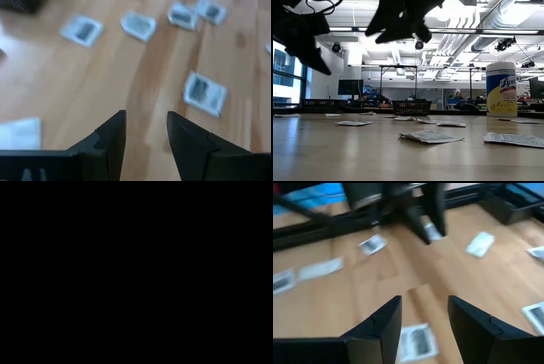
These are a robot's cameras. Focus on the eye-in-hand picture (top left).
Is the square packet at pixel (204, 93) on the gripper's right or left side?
right

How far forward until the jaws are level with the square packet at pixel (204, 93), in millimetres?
134

